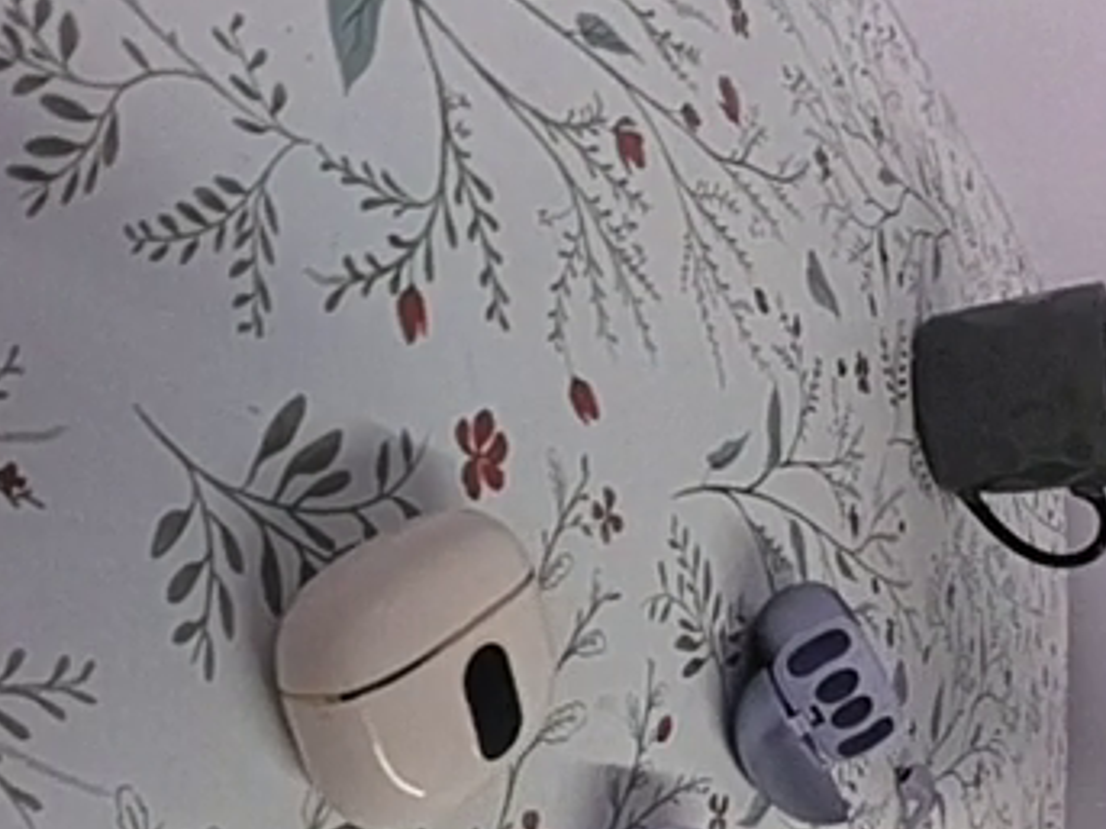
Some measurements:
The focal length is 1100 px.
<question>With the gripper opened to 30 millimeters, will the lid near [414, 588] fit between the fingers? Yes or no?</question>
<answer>Yes.</answer>
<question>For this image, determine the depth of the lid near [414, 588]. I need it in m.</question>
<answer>0.162 meters.</answer>
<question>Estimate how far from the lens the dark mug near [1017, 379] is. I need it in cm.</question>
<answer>43.0 centimeters.</answer>
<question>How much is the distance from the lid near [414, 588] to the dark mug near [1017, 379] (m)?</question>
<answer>0.346 meters.</answer>
